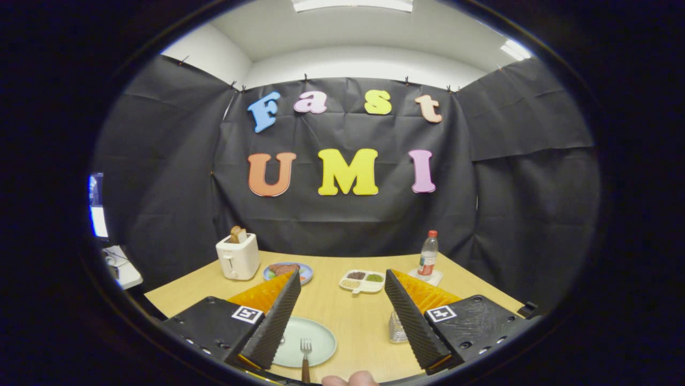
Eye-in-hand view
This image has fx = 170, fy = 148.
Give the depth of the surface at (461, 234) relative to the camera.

94.5 centimetres

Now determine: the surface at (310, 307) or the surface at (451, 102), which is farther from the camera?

the surface at (451, 102)

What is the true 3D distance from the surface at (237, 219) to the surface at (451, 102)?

192.0 centimetres

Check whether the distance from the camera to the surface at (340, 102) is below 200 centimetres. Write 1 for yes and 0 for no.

1

